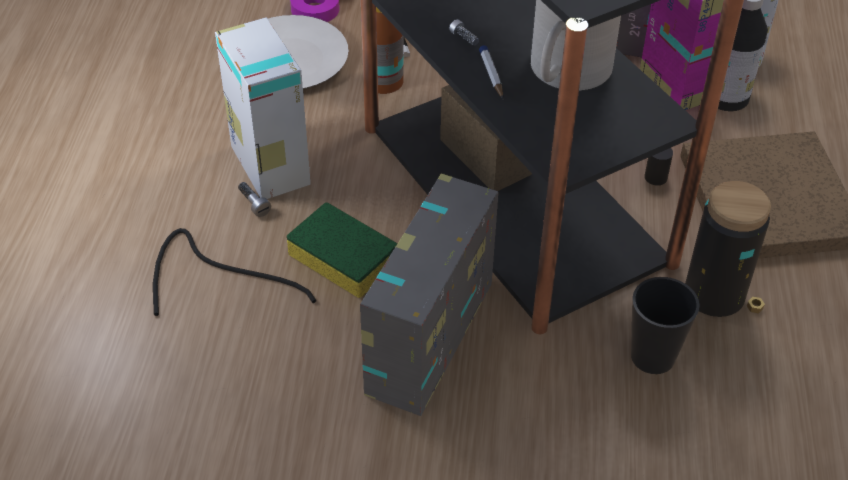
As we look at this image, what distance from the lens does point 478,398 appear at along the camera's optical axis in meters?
1.301

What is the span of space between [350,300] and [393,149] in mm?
242

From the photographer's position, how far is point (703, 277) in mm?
1339

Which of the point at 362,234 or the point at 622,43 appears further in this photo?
the point at 622,43

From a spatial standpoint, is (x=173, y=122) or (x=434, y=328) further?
(x=173, y=122)

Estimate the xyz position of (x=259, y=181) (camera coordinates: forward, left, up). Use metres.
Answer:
(1.470, 0.195, 0.069)

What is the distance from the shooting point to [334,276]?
1.395 metres

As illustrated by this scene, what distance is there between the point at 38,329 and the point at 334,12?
0.633 m

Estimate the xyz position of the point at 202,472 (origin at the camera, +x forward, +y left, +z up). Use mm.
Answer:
(1237, 221, -231)

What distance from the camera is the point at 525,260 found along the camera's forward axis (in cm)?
142.0

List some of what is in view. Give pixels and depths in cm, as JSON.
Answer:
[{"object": "sponge", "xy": [340, 248], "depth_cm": 139.9}]

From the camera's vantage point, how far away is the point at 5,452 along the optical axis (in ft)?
4.103

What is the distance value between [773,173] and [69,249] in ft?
2.755

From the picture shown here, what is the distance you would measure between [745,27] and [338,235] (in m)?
0.565

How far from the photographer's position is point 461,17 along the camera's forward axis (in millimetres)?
1396

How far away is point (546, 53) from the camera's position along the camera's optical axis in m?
1.245

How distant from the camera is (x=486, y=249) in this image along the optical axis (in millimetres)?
1329

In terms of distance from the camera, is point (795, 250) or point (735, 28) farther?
point (795, 250)
